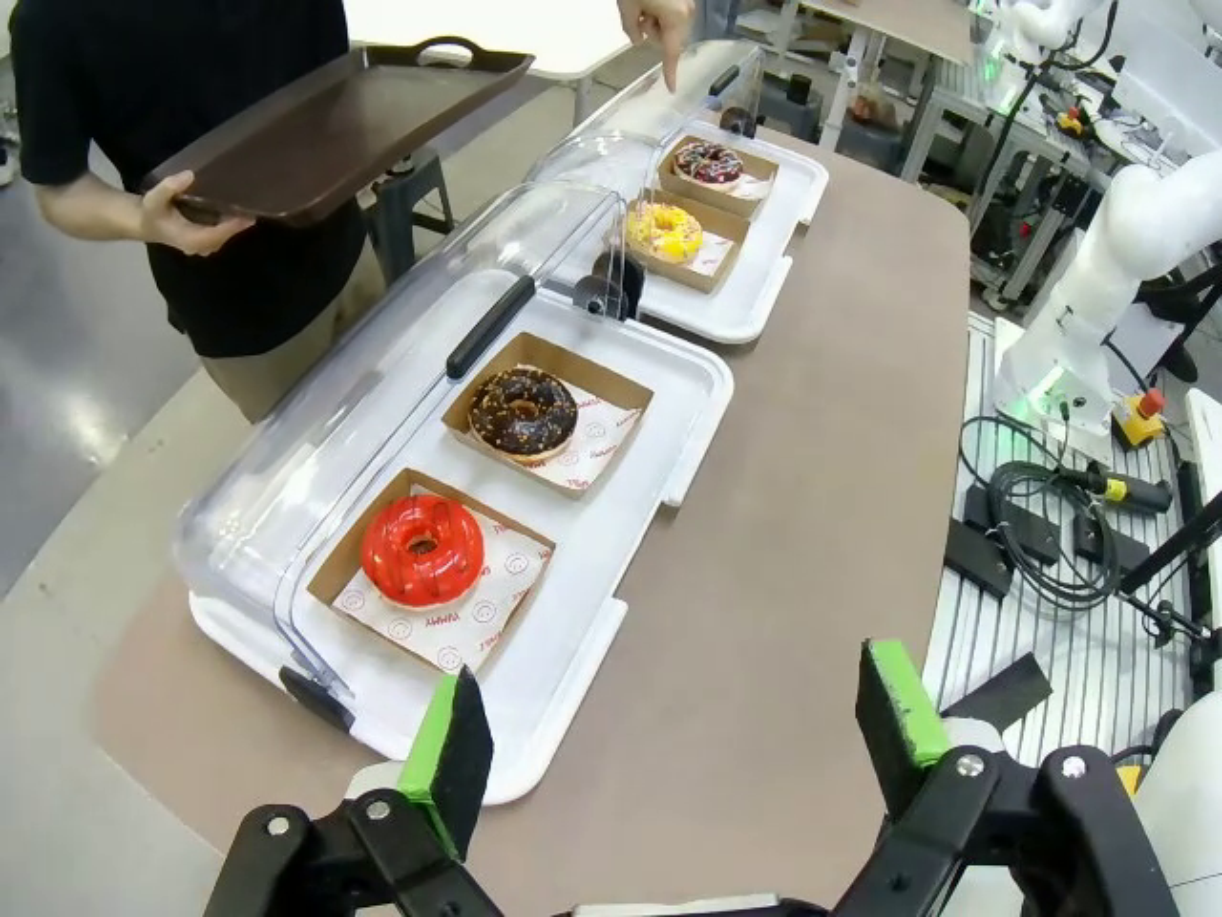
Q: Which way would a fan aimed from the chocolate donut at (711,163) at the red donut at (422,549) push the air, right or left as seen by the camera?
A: Left.
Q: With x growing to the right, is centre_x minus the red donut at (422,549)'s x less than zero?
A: No.
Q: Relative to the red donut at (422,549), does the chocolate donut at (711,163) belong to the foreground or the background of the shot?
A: The background.
